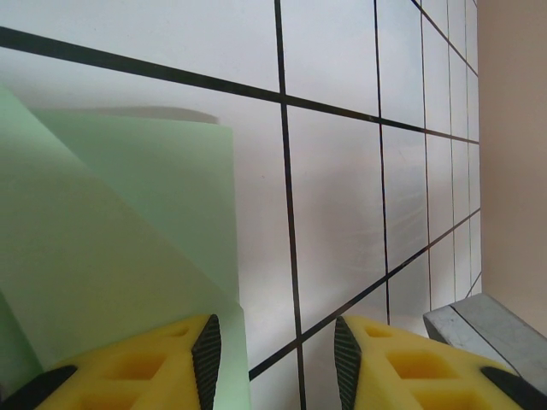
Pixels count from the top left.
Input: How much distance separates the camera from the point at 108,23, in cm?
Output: Close to 8.1 centimeters.
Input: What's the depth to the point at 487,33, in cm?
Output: The depth is 54.1 centimeters.
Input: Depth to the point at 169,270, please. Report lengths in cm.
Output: 8.8 centimeters or so.
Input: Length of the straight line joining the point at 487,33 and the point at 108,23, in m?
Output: Straight line: 0.647 meters.
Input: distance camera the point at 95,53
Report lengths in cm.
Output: It's roughly 7.9 centimeters from the lens.
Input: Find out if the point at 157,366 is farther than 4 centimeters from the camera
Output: yep
